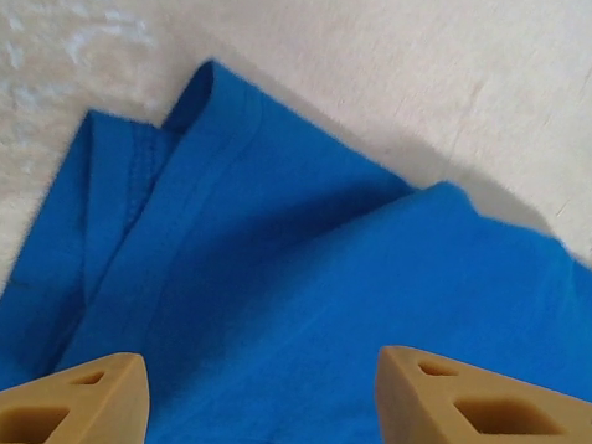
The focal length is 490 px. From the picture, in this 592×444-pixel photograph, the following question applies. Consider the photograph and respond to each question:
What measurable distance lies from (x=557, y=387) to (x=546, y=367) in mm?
17

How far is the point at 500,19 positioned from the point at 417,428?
190mm

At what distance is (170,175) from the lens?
14.7cm

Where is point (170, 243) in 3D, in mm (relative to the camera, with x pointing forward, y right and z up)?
(153, -40, -7)

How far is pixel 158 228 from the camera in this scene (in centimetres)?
14.9

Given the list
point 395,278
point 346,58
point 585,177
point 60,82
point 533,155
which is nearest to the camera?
point 60,82

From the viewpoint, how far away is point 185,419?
0.163m

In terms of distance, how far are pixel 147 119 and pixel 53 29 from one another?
0.117 ft

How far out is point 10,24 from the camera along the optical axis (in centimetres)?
12.1

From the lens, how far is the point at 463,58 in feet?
0.662

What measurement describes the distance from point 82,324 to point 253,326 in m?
0.055

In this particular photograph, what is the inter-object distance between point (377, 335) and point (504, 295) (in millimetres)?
68

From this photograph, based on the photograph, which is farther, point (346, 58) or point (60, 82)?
point (346, 58)

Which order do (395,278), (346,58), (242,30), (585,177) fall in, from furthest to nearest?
(585,177)
(395,278)
(346,58)
(242,30)

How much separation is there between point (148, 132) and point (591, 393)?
10.76 inches

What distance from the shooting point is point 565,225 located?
257mm

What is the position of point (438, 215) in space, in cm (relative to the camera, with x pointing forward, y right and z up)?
(19.4, 5.5, 0.3)

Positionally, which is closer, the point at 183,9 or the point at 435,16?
the point at 183,9

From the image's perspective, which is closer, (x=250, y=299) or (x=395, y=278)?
(x=250, y=299)

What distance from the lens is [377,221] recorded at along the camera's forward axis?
0.182 m

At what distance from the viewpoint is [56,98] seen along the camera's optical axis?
0.130 metres

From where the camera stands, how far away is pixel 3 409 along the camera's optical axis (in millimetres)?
68

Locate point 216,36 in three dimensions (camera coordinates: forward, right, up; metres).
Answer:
(0.149, -0.025, 0.059)
